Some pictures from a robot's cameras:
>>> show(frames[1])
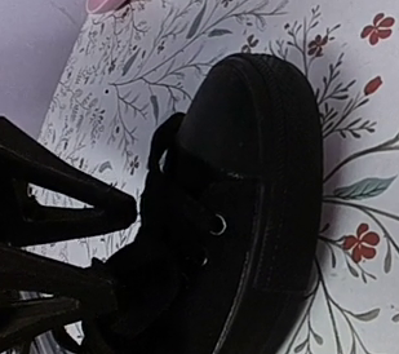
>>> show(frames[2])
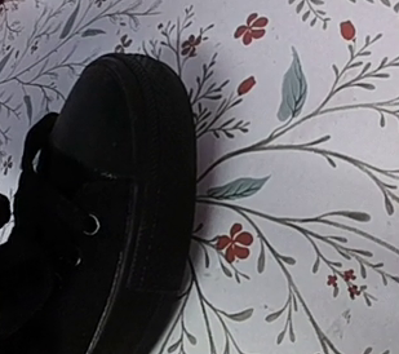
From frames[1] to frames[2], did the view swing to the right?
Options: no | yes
yes
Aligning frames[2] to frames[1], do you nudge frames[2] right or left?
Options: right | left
right
